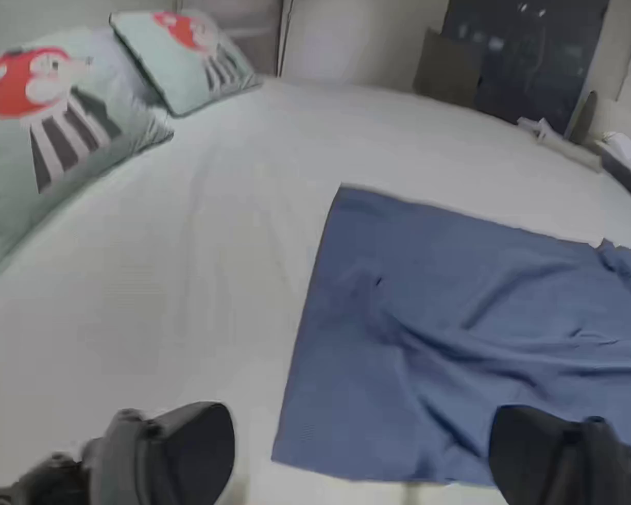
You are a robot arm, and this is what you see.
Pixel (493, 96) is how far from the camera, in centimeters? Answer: 208.9
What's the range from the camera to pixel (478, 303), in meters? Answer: 0.240
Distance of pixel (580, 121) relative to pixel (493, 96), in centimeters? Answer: 95.6
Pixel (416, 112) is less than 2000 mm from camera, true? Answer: yes
